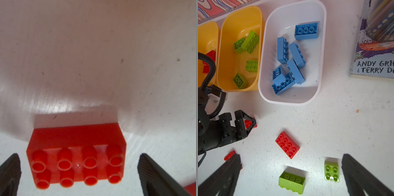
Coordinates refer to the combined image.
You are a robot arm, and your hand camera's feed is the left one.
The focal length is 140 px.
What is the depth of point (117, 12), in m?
0.077
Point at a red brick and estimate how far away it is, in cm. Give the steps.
Location: (73, 137)
Endpoints: (28, 159), (125, 152)
Apparent span = sqrt((125 - 28)^2 + (159 - 152)^2) = 97 px
Physical span ≈ 6.3 cm
Distance = focal length * physical span / apparent span = 140 * 6.3 / 97 = 9.1 cm
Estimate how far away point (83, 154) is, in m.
0.089
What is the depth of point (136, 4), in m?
0.076
